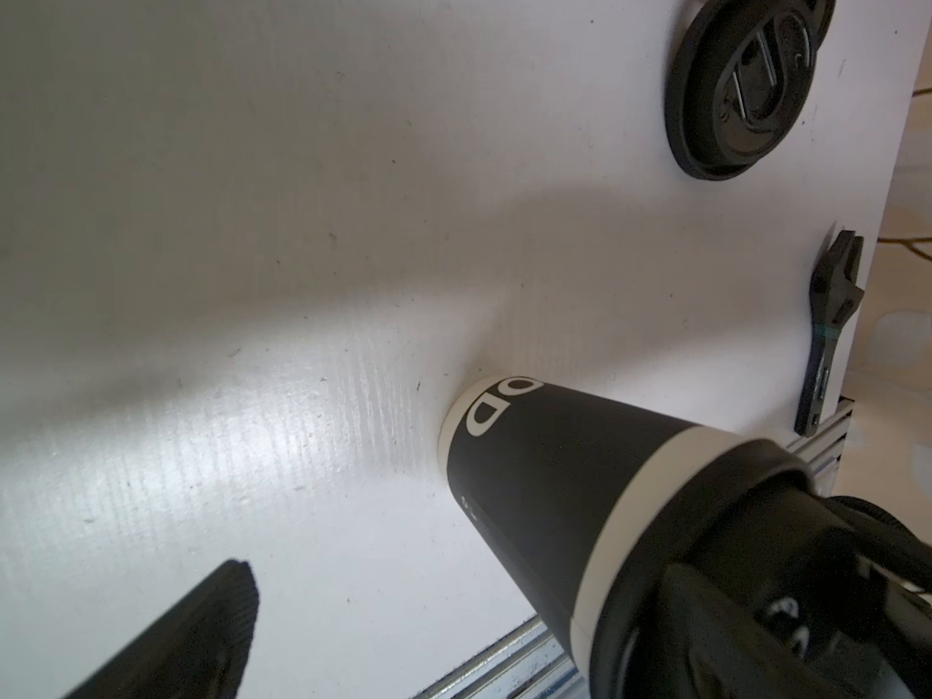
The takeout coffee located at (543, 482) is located 4.9 cm from the end effector's fingertips.
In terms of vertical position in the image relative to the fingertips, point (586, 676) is further down.
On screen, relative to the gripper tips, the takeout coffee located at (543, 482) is higher.
